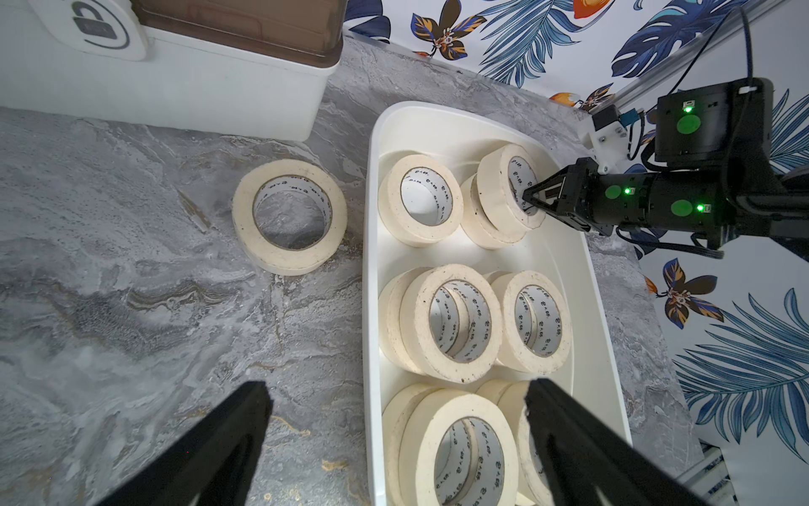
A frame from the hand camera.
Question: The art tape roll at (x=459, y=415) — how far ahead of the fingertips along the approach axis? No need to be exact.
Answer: Estimated 0.11 m.

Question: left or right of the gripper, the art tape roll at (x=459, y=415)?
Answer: Right, no doubt.

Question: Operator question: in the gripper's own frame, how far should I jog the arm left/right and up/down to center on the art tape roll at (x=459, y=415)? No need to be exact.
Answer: It's 0.06 m to the right and 0.18 m down in the gripper's frame.

